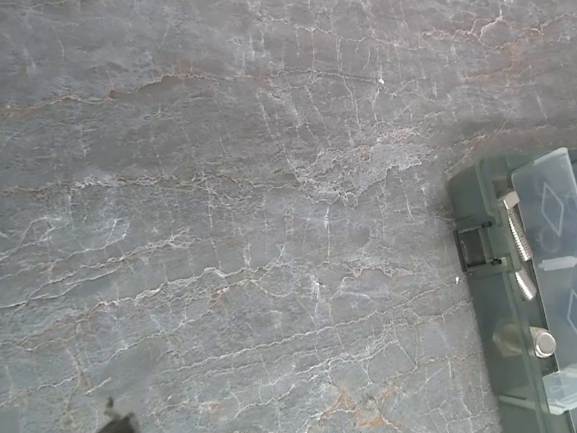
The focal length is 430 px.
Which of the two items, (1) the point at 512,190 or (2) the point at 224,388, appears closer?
(2) the point at 224,388

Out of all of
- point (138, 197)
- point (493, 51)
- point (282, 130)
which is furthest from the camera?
point (493, 51)

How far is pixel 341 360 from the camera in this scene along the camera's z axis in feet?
0.863

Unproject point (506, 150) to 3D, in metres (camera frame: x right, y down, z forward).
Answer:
(0.177, -0.050, 0.326)

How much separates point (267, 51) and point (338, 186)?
0.316ft

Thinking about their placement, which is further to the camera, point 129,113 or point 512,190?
point 512,190

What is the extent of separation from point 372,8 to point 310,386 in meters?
0.253

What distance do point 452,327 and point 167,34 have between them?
0.255 m

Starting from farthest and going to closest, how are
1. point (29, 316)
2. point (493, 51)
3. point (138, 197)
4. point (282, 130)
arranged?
point (493, 51)
point (282, 130)
point (138, 197)
point (29, 316)

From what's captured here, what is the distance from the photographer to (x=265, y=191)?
0.887 feet

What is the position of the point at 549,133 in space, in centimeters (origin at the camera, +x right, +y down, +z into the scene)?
(22.5, -6.6, 34.1)

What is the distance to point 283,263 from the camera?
0.265m

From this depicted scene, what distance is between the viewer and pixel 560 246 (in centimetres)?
26.9

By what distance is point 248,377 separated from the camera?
0.817ft

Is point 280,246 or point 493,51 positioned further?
point 493,51

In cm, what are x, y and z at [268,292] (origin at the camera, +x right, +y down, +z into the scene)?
(-1.0, 4.1, 26.0)

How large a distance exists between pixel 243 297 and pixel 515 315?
0.536 feet

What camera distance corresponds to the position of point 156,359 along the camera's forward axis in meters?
0.240

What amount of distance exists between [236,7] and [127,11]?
0.066 meters

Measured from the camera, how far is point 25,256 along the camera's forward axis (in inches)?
9.23

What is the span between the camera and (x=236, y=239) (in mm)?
261

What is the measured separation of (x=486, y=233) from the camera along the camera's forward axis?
0.852ft

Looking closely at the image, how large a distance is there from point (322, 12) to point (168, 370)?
238 millimetres
